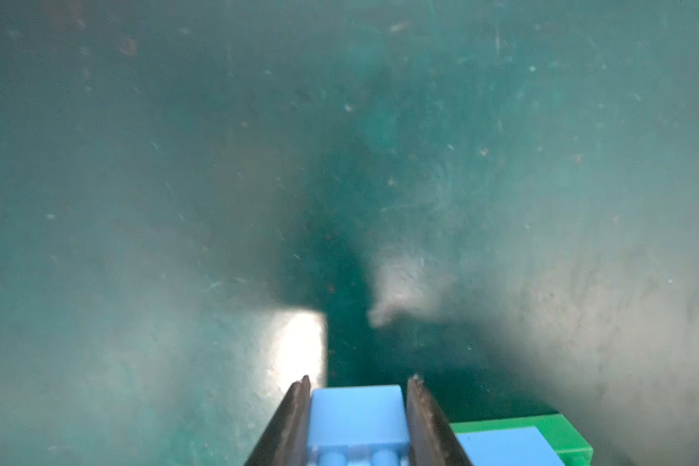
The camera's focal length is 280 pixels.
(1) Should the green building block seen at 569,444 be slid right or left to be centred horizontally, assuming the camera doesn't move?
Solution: left
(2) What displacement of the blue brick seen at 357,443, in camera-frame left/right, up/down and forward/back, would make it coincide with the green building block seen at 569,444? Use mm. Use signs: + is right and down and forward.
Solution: (+95, +32, +46)
